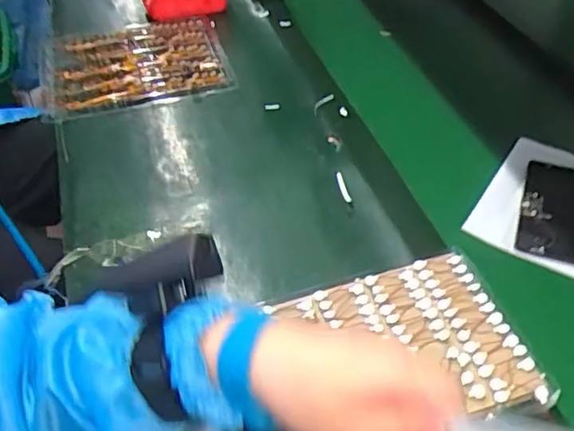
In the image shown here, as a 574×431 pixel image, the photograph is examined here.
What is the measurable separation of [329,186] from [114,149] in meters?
0.281

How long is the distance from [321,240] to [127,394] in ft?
1.271

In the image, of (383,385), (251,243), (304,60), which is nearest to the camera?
(383,385)

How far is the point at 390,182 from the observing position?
711 mm

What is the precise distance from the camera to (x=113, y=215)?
2.313 ft

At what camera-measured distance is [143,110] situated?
84.7 cm

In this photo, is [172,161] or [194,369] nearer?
[194,369]

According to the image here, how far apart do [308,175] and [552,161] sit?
30.0 centimetres

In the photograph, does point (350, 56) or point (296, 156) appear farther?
point (350, 56)

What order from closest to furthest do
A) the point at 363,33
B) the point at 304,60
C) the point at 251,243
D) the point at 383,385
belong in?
the point at 383,385 → the point at 251,243 → the point at 304,60 → the point at 363,33

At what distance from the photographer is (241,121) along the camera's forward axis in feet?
2.725

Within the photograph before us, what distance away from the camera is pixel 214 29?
1.016m

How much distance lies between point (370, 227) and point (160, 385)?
1.271 feet

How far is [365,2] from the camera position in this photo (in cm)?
120.6

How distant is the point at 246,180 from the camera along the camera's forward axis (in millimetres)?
746

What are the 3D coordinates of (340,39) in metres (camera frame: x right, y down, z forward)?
(0.119, -0.387, 1.329)

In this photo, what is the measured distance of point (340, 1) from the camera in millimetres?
1214

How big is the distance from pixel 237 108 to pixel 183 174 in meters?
0.158

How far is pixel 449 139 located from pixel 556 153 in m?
0.745

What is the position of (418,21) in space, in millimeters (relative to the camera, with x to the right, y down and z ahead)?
(275, -405, 1265)

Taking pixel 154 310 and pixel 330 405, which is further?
pixel 154 310

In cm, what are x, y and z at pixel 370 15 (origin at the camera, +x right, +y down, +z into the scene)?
(17.0, -40.8, 123.3)

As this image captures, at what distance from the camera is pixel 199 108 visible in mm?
855
